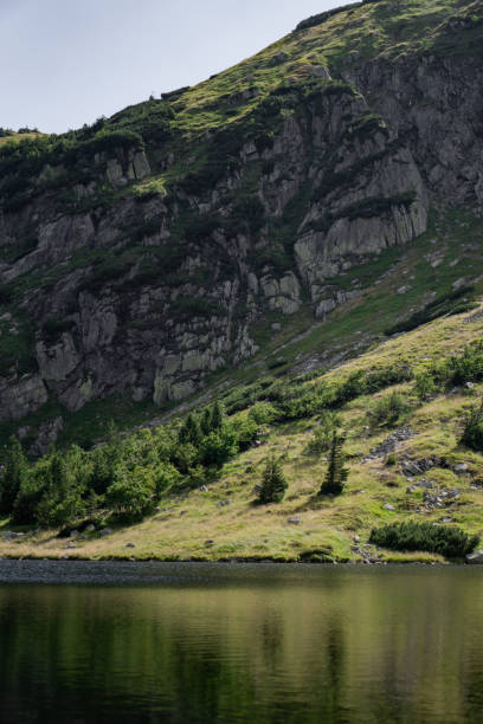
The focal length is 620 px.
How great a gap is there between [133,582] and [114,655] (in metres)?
37.2

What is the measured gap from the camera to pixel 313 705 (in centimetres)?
2250

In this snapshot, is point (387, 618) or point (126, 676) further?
point (387, 618)

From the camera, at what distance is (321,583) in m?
62.1

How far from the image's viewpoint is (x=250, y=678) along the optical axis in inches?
1028

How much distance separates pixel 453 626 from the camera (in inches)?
1502

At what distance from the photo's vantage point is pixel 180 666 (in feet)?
91.0

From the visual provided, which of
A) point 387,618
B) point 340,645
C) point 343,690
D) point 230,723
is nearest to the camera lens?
point 230,723

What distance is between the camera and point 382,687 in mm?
24984

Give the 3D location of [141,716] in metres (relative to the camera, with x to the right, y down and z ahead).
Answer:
(-3.34, 11.85, 20.88)

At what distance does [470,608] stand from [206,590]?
23.2m

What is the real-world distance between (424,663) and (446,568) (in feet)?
179

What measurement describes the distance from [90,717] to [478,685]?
1549cm

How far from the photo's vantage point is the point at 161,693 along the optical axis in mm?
23688

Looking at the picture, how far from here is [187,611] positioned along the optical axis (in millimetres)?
44594

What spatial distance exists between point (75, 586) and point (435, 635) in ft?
129

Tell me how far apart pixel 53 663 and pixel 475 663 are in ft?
63.5

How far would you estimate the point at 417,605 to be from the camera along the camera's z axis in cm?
4716

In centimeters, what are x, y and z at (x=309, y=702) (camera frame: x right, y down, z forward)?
(250, 1249, 2292)

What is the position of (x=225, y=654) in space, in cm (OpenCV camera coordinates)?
(-77, 1415, 3016)

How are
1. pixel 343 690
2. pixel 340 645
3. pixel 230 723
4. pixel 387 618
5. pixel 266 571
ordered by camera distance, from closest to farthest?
pixel 230 723 < pixel 343 690 < pixel 340 645 < pixel 387 618 < pixel 266 571

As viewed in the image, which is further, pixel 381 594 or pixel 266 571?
pixel 266 571

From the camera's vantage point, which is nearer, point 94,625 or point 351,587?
point 94,625
